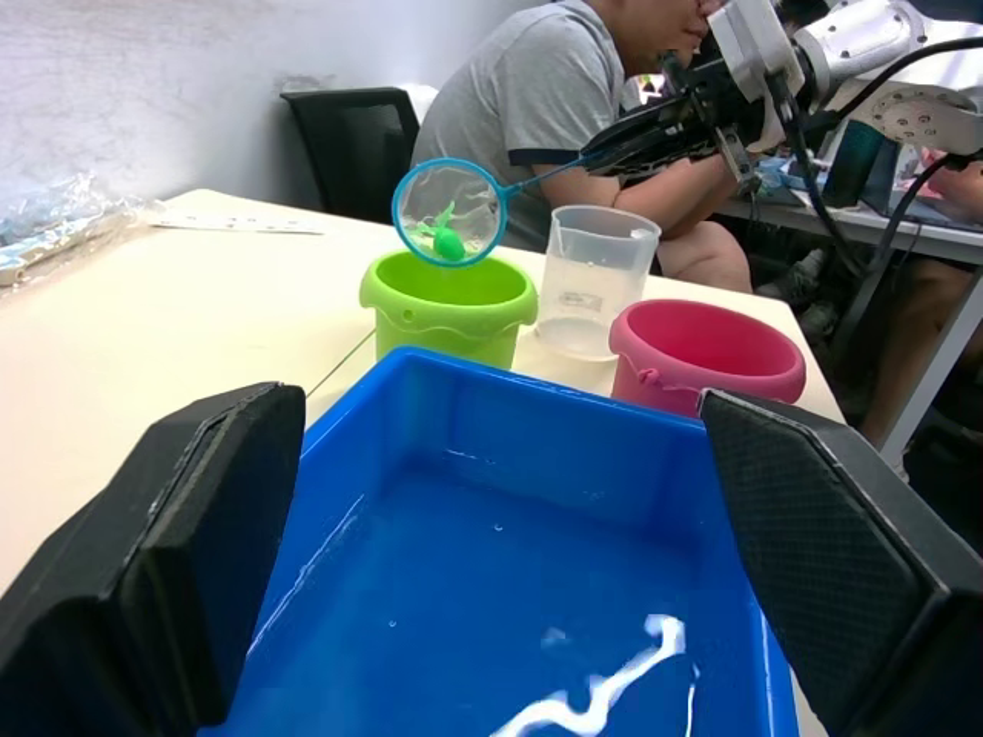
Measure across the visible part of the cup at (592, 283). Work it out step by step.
Actual size ≈ 8.5 cm
Opposite edges: (545, 271), (640, 295)
Size in pixels = √((640 − 545)² + (295 − 271)²) = 98 px
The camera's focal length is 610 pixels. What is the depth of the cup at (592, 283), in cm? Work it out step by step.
Depth = focal length × actual size ÷ size in pixels = 610 × 8.5 ÷ 98 = 52.9 cm
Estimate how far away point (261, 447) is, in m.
0.079
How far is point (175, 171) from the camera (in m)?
0.841
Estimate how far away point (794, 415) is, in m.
0.079
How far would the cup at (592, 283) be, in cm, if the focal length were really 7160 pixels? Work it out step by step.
Depth = focal length × actual size ÷ size in pixels = 7160 × 8.5 ÷ 98 = 621.0 cm
